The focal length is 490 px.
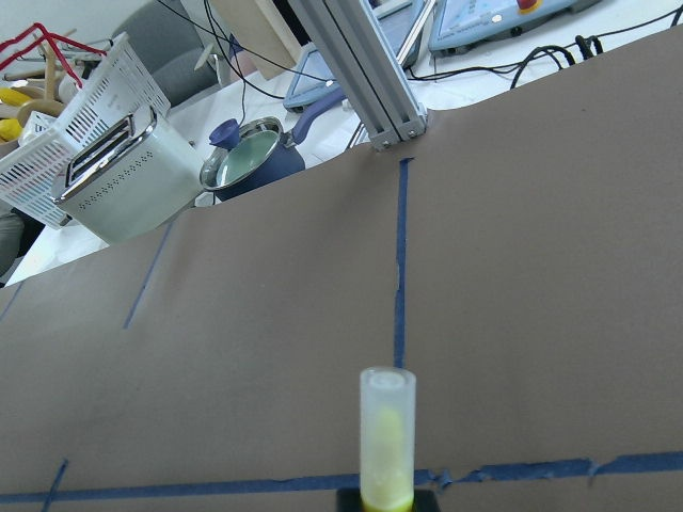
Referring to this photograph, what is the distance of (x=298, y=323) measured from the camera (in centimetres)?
48.6

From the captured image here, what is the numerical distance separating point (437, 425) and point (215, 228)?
1.464 feet

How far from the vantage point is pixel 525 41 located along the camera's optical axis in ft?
2.482

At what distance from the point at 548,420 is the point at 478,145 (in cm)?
29.4

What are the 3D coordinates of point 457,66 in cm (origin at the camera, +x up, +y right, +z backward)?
(30.9, 18.8, -81.2)

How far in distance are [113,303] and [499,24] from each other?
2.368ft

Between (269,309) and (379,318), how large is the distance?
0.138 meters

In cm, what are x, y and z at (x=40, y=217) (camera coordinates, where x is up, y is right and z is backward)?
(9.3, -75.6, -122.9)

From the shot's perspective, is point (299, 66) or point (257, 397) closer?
point (257, 397)

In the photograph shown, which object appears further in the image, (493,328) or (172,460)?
(172,460)

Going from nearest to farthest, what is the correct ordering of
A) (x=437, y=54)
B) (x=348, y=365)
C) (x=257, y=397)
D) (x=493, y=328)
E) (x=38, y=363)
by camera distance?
(x=493, y=328), (x=348, y=365), (x=257, y=397), (x=38, y=363), (x=437, y=54)

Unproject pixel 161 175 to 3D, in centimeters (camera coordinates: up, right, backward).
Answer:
(14.5, -33.2, -90.4)

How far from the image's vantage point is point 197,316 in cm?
58.2

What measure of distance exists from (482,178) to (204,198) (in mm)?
604

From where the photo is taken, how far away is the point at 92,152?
0.943 m

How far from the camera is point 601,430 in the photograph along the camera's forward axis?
296 millimetres

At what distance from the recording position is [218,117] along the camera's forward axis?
121.1 cm

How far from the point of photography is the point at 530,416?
0.321 meters

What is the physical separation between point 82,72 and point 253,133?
0.649m

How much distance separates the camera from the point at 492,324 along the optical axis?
37.6 cm

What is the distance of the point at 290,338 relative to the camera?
1.571 ft

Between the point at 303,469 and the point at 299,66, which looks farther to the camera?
the point at 299,66

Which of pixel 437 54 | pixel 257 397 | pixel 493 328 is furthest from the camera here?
pixel 437 54
